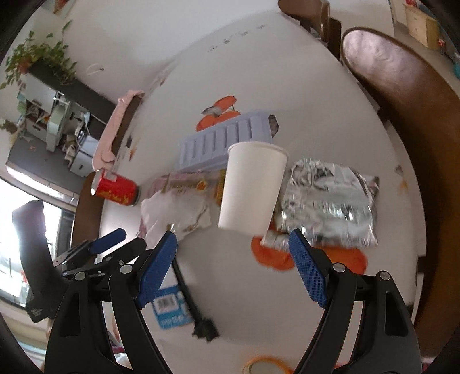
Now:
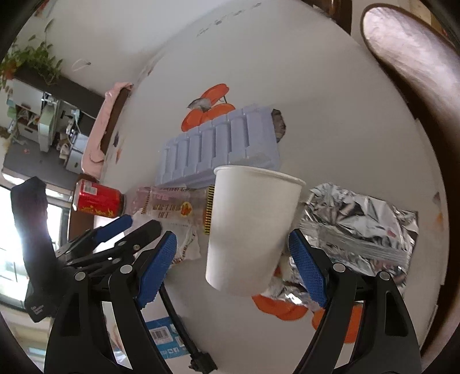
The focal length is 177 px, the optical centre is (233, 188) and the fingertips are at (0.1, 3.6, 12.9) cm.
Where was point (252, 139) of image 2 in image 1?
[254, 133]
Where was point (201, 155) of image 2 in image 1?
[215, 146]
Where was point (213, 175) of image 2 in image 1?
[225, 159]
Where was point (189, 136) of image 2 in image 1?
[205, 133]
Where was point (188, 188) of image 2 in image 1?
[203, 172]
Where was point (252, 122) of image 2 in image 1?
[254, 122]
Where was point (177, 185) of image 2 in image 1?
[193, 170]
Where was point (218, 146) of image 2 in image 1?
[228, 139]
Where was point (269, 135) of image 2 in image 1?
[266, 132]
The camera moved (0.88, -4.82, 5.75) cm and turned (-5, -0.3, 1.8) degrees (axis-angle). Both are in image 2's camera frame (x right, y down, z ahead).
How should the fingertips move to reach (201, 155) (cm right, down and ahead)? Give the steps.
Match in image 1: (215, 146)
Lens distortion: small
Without the rotation = (215, 146) rotated by (5, 0.3, -1.8) degrees = (214, 130)
Parallax in y = 130 - 155 = -25 px
Pixels from centre = 130 - 188 = -58 px
Depth = (focal length * move down - pixels from centre * move ahead) / parallax = (177 * (-4.82) - (-58) * 5.75) / (-25) = (-853.14 - (-333.5)) / (-25) = -519.64 / (-25) = 20.8 cm
Right of the camera = (x - centre x) * depth / focal length = (201 - 233) * 20.8 / 177 = -3.8 cm
Down from the camera = (y - centre y) * depth / focal length = (155 - 188) * 20.8 / 177 = -3.9 cm
Offset = (right, down, depth) - fingertips = (-3.8, -3.9, 20.8) - (0.1, 3.6, 12.9) = (-3.9, -7.5, 7.9) cm
Would closing now pinch that exact spot? no
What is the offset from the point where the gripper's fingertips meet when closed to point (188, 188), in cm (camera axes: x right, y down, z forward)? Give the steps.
Match in image 1: (203, 172)
Lens distortion: small
Without the rotation = (203, 172) rotated by (5, 0.3, -1.8) degrees = (203, 157)
Parallax in y = 157 - 188 = -31 px
Pixels from centre = 157 - 188 = -31 px
Depth = (focal length * move down - pixels from centre * move ahead) / parallax = (177 * (-4.82) - (-31) * 5.75) / (-31) = (-853.14 - (-178.25)) / (-31) = -674.89 / (-31) = 21.8 cm
Right of the camera ~ -5.7 cm
Down from the camera ~ 0.0 cm
Offset = (right, down, depth) - fingertips = (-5.7, 0.0, 21.8) - (0.1, 3.6, 12.9) = (-5.8, -3.6, 8.9) cm
Would closing now pinch that exact spot? no
